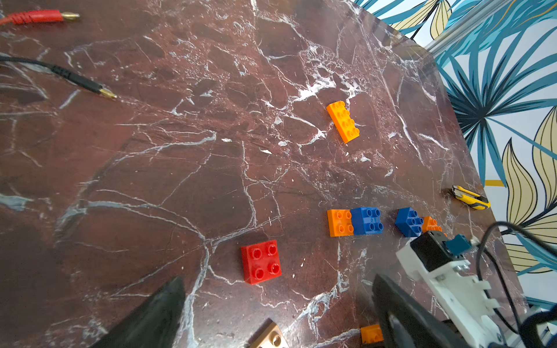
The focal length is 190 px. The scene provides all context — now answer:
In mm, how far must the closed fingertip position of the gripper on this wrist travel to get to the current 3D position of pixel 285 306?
132

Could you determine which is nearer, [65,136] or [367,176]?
[65,136]

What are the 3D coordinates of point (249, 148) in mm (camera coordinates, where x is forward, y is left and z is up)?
(234, 34, 29)

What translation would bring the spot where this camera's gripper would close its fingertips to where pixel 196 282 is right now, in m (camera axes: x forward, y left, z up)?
(0.077, 0.071, -0.039)

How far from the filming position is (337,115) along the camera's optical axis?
31.3 cm

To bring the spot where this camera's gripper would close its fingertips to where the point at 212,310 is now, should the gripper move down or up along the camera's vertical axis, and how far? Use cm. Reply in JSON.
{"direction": "down", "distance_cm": 6.2}

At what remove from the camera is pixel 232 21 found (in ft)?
0.918

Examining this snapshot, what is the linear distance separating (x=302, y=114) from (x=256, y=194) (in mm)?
140

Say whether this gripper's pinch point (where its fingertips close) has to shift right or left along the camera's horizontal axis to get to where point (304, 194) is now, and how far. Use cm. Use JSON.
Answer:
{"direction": "right", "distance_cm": 3.5}

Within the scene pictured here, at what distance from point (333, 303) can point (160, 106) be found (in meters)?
0.279

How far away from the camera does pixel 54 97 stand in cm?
16.3

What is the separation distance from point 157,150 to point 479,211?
0.685 m

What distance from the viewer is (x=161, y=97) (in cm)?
20.4

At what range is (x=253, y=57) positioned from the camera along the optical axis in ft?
0.917

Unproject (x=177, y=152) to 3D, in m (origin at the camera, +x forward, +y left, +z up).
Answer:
(0.195, 0.100, 0.019)

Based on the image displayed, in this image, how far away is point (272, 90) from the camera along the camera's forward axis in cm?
27.7

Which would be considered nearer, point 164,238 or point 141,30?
point 164,238

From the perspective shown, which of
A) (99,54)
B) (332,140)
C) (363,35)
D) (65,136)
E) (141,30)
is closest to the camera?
(65,136)

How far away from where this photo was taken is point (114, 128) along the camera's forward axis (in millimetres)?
177

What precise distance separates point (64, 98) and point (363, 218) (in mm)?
323

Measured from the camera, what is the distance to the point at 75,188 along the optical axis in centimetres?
15.3

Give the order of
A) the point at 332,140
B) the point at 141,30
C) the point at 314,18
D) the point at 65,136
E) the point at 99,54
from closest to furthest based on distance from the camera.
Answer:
the point at 65,136
the point at 99,54
the point at 141,30
the point at 332,140
the point at 314,18

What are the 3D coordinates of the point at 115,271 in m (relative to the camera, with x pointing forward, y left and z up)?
(0.150, 0.125, -0.070)

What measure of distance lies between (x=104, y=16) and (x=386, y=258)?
442 millimetres

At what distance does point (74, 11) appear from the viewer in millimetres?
189

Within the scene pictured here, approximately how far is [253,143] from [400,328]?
20.2cm

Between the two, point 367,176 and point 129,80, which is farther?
point 367,176
